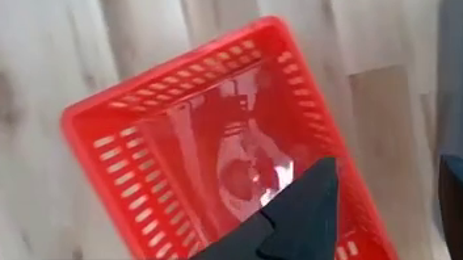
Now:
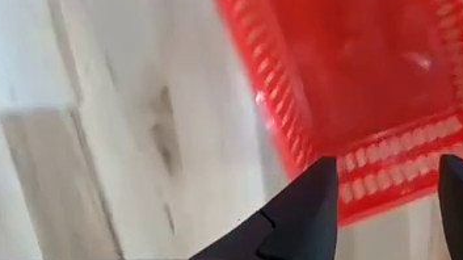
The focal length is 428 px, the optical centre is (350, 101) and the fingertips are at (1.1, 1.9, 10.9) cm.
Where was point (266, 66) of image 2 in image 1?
[156, 225]
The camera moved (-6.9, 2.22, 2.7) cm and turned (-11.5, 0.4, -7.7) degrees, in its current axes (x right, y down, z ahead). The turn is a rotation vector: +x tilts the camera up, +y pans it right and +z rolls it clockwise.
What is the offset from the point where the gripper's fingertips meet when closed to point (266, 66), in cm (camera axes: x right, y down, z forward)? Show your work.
In image 1: (156, 225)
Lens distortion: small
Corrected for the turn = (156, 225) rotated by (11.5, -0.4, 7.7) degrees = (150, 110)
Disparity in x = 150 - 266 = -116 px
Pixels from centre = 150 - 350 = -200 px
Depth = (focal length * move right - pixels from centre * move ahead) / disparity = (428 * (-6.9) - (-200) * 2.7) / (-116) = (-2953.2 - (-540)) / (-116) = -2413.2 / (-116) = 20.8 cm
Right of the camera = (x - centre x) * depth / focal length = (266 - 350) * 20.8 / 428 = -4.1 cm
Down from the camera = (y - centre y) * depth / focal length = (66 - 101) * 20.8 / 428 = -1.7 cm
From the fingertips = (right, down, depth) - fingertips = (-4.1, -1.7, 20.8) - (1.1, 1.9, 10.9) = (-5.2, -3.6, 9.9) cm
Would closing now pinch that exact spot? no
